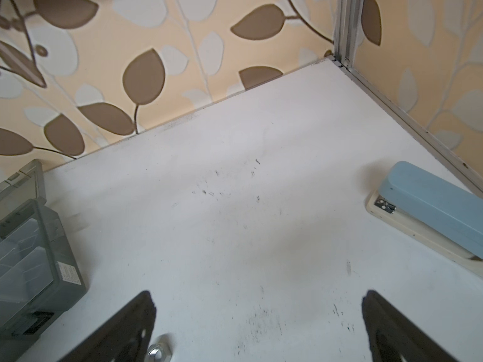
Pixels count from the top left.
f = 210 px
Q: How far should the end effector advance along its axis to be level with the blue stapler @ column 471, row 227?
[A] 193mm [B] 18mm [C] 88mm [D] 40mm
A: C
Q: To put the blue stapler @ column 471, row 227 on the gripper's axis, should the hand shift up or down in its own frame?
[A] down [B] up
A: A
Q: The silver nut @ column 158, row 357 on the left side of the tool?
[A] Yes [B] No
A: A
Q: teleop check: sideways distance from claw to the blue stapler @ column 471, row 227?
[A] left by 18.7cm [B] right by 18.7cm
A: B
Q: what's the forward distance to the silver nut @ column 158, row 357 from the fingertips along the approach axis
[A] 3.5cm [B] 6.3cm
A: B
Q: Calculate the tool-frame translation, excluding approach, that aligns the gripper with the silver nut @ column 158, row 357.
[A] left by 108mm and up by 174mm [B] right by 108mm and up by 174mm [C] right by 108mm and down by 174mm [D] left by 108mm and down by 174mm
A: D
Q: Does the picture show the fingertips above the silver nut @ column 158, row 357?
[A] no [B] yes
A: B
